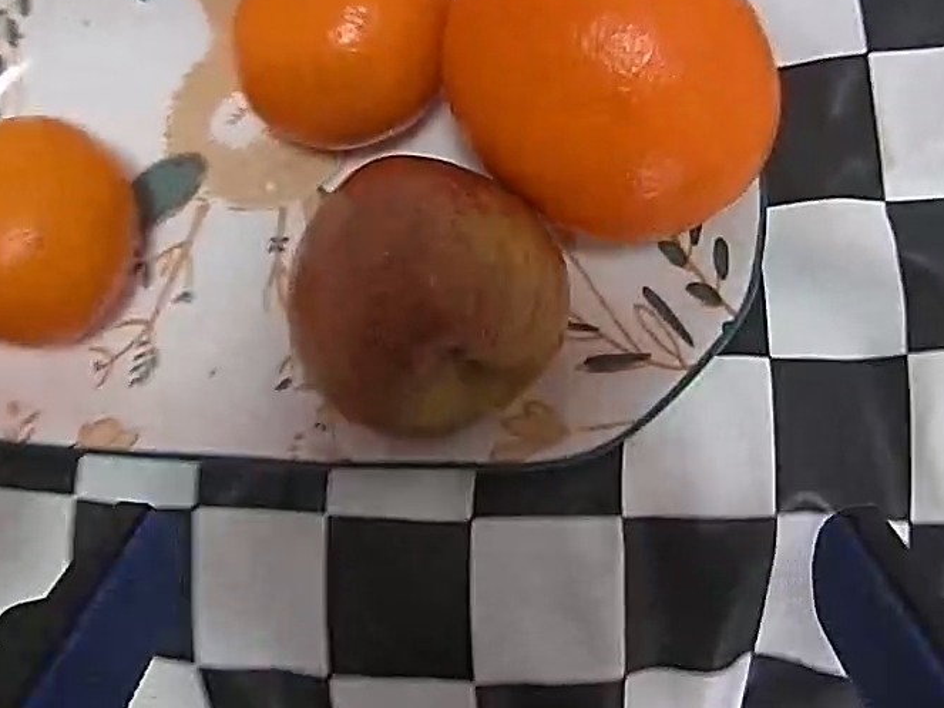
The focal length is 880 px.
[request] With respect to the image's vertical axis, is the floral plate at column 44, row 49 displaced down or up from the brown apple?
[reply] up
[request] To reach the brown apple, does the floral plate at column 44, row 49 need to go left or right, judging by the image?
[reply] right
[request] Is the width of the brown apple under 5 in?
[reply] Yes
